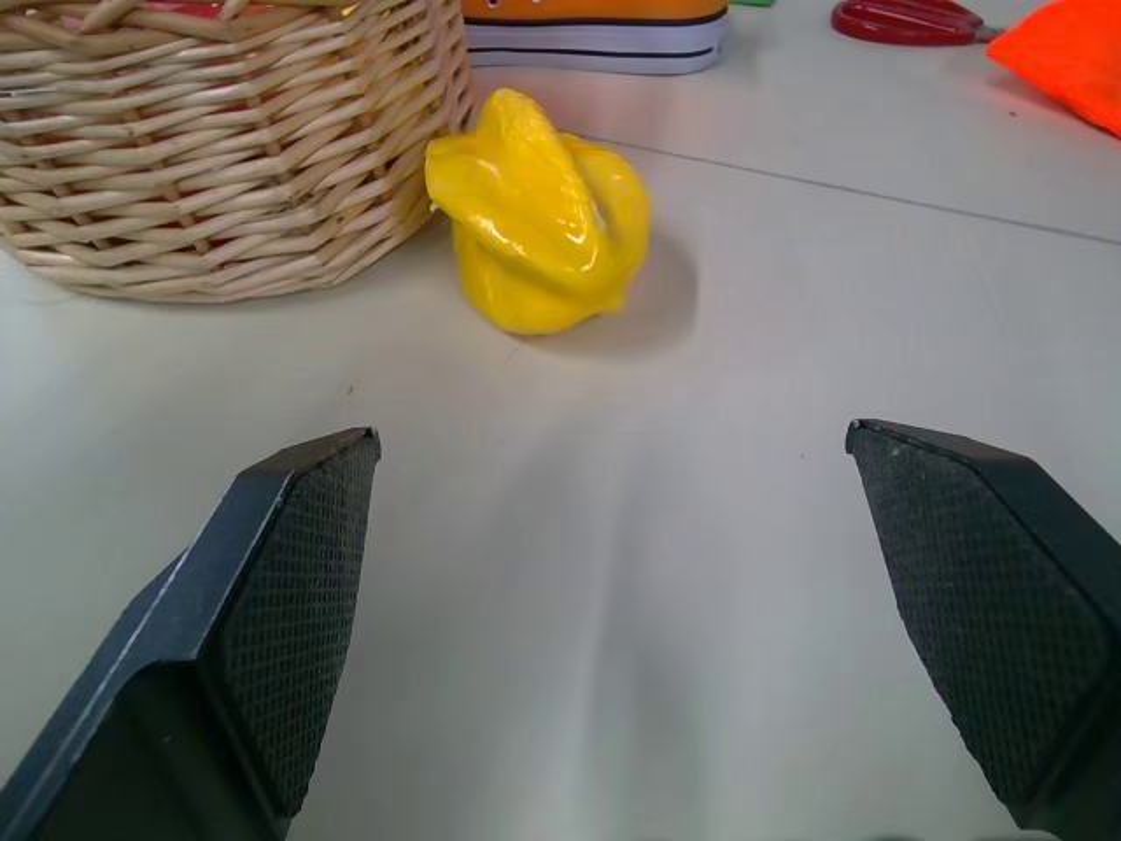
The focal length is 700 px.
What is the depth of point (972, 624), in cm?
7.3
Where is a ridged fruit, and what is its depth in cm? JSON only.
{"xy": [535, 211], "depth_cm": 20.5}
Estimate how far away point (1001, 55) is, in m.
0.373
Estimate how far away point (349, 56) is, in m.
0.204
